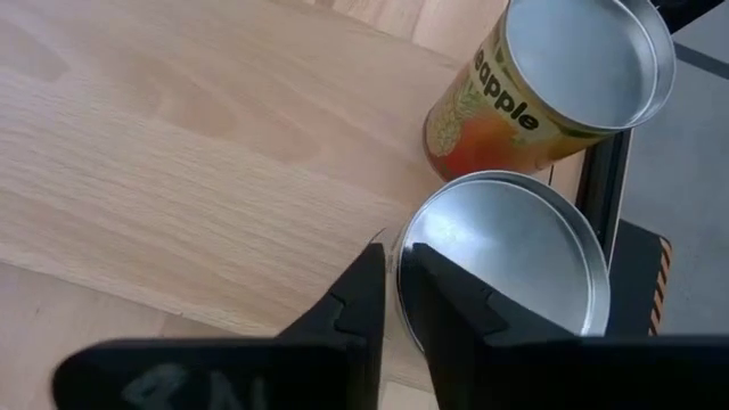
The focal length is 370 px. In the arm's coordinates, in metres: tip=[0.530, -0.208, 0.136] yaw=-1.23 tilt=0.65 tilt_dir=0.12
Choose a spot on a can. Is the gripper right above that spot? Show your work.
Can: at (565, 80)
Spot straight below the gripper: (400, 266)
Gap right in the image ~ 0.064 m
Gap up in the image ~ 0.069 m
Image right, in the arm's axes = (cos(yaw), sin(yaw)) = (cos(-1.23), sin(-1.23)) = (0.334, -0.942)
Image up, in the arm's axes = (-sin(yaw), cos(yaw)) = (0.942, 0.334)
Move = gap right * image right + gap up * image up = 0.064 * (0.334, -0.942) + 0.069 * (0.942, 0.334) = (0.086, -0.037) m
New position = tip + move = (0.530, -0.208) + (0.086, -0.037) = (0.616, -0.245) m
Length of the move = sqrt(0.086**2 + (-0.037)**2) = 0.094 m
Lined up (within 0.02 m)? 0.094 >= 0.02, so no
